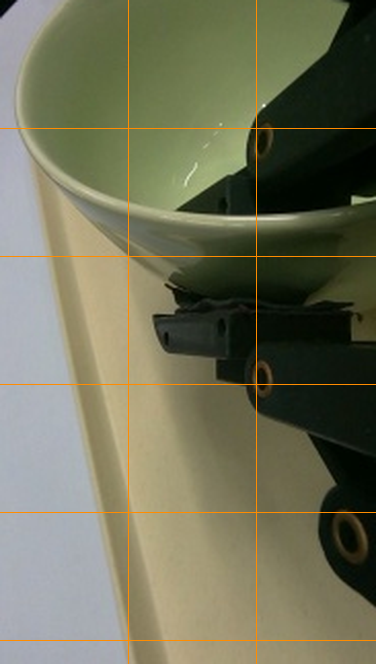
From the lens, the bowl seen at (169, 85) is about 17.5 cm away.
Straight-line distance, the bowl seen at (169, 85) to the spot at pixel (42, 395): 15.0 cm.
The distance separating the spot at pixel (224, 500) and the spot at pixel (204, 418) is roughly 3.0 cm.
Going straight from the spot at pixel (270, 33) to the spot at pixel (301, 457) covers 15.7 cm.
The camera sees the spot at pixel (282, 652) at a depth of 12.8 cm.
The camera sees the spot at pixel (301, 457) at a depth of 14.4 cm.
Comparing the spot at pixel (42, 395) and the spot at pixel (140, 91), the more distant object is the spot at pixel (42, 395).
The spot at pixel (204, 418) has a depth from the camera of 16.5 cm.
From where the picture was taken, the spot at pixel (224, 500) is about 15.0 cm away.
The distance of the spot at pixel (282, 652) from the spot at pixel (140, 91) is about 19.5 cm.
